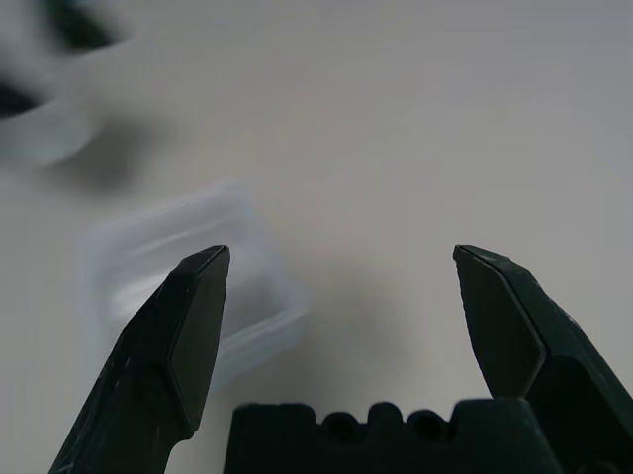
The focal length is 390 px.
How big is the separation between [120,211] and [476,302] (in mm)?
266

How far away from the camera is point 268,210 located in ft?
0.92

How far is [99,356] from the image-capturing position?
0.700 feet

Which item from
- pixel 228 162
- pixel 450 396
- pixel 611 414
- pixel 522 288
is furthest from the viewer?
pixel 228 162

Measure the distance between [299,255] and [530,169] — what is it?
7.82 inches

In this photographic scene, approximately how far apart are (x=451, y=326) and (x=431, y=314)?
0.041 ft

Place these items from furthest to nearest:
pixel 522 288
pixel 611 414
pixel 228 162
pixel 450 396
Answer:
pixel 228 162 → pixel 450 396 → pixel 522 288 → pixel 611 414

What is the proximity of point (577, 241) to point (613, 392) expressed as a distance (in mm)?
226

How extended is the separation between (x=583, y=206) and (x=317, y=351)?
0.714 ft

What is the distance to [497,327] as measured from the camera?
95 millimetres

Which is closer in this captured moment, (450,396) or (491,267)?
(491,267)

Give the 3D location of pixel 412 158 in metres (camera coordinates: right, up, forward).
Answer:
(0.086, 0.063, 0.318)

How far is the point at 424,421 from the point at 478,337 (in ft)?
0.17

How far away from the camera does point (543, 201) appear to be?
0.28 metres

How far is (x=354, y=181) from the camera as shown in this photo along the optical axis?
11.96 inches

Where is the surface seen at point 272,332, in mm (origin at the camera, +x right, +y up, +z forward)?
(-20, -55, 219)

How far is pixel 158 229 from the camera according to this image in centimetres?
27.5

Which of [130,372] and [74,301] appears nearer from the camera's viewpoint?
[130,372]

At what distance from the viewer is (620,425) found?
0.205 feet

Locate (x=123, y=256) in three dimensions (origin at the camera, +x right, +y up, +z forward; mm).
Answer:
(-125, -14, 260)

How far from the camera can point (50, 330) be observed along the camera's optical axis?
22.6 cm

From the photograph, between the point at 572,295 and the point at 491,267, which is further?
the point at 572,295

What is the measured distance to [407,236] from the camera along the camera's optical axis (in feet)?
0.87
